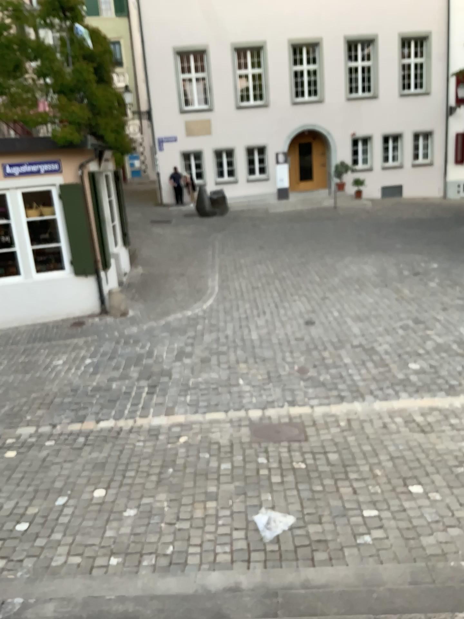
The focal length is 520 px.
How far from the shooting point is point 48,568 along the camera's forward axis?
3.50 meters

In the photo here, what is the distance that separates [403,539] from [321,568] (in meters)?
0.71

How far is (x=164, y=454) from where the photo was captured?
4.88 meters

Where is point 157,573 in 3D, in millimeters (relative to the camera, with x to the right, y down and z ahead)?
(-491, 1716, 3379)

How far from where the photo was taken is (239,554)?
11.8 ft

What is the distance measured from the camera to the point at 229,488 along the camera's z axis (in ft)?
14.3

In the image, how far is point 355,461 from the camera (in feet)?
15.0

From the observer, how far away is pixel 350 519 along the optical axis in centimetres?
389

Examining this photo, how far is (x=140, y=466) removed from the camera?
15.5 feet

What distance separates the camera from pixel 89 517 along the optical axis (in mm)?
4102

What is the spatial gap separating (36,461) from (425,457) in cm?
354

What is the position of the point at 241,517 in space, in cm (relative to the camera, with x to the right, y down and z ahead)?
(7, 160, 398)

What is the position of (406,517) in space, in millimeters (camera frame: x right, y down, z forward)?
(1284, 1555, 3875)

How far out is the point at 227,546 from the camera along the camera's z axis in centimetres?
367
